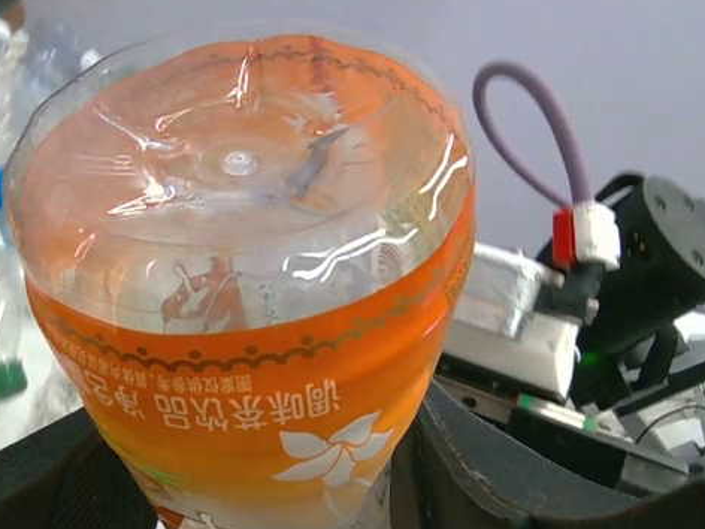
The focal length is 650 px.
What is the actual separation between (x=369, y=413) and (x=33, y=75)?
0.711 metres

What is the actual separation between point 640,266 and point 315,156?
226mm

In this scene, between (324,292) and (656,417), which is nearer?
(324,292)

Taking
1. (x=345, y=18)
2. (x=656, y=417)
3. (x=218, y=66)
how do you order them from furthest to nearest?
(x=656, y=417) → (x=345, y=18) → (x=218, y=66)

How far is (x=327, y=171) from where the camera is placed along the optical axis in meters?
0.075

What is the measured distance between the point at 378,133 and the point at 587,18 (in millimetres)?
707

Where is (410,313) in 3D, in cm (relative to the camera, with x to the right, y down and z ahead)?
(0.6, 0.5, 7.1)

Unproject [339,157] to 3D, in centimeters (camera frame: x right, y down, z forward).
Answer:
(-0.2, -1.2, 7.6)

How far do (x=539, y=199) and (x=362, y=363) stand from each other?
0.761m

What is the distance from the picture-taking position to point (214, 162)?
2.98 inches

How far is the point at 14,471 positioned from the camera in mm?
77

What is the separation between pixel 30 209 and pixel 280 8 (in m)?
0.718

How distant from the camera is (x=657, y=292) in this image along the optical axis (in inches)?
10.62

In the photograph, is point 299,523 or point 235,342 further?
point 299,523

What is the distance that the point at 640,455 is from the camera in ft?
0.730

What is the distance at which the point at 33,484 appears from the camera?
7.3cm

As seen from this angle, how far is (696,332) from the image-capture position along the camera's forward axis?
0.441 metres

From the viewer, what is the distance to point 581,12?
69.9 centimetres

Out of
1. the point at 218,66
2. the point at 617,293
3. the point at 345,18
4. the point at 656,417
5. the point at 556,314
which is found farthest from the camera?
the point at 656,417

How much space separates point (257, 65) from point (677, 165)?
0.774 metres

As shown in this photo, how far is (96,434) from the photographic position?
93 millimetres

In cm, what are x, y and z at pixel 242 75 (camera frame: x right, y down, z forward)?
(-1.5, -2.5, 8.6)

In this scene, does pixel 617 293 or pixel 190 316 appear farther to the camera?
pixel 617 293
